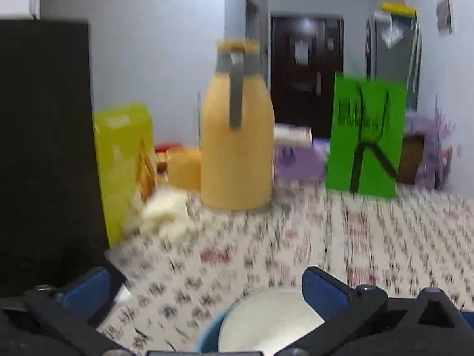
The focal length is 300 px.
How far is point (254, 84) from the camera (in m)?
0.498
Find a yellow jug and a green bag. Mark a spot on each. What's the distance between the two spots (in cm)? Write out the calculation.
Yellow jug: at (238, 119), depth ≈ 48.2 cm
Green bag: at (368, 109), depth ≈ 57.8 cm
Offset in the image plane ≈ 31.2 cm
Depth offset = 57.8 - 48.2 = 9.6 cm
Straight-line distance = sqrt(offset in the image plane^2 + depth offset^2) = sqrt(31.2^2 + 9.6^2) = 32.6 cm
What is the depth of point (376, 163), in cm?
60.8
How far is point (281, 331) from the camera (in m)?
0.216
